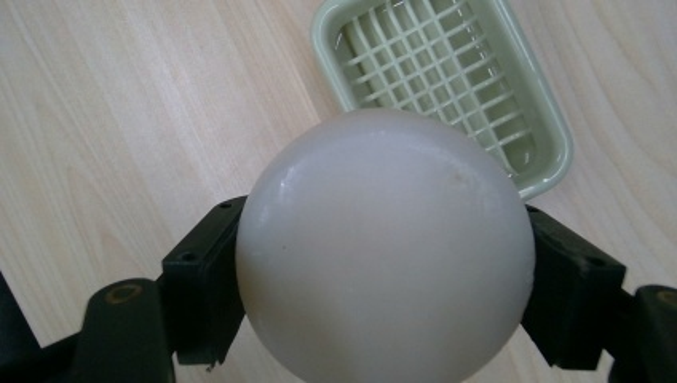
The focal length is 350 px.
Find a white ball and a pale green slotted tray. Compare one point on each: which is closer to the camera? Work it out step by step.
White ball: pixel (387, 241), depth ≈ 6.9 cm
Pale green slotted tray: pixel (431, 58), depth ≈ 16.7 cm
Depths: 6.9 < 16.7
Closer to the camera: white ball
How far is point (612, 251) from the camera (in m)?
0.185
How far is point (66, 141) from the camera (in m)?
0.199
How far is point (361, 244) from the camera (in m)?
0.069
